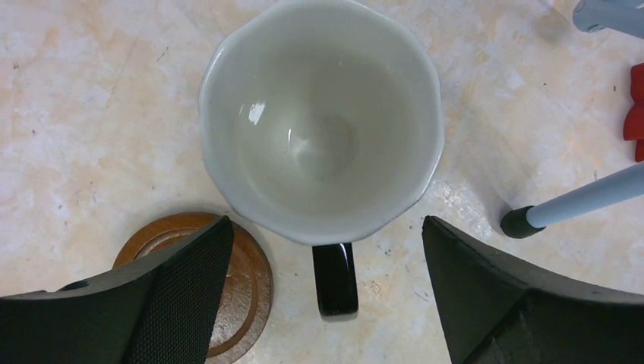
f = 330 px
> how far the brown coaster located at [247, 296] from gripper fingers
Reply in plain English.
The separation between the fingertips and the brown coaster measures 4.2 inches.
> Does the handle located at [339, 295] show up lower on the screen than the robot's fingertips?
Yes.
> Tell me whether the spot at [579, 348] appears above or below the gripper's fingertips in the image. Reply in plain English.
In the image, the spot at [579, 348] is below the gripper's fingertips.
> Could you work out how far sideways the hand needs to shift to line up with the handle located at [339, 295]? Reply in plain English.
I need to move sideways to line up with the handle located at [339, 295], and the move is 0.2 inches right.
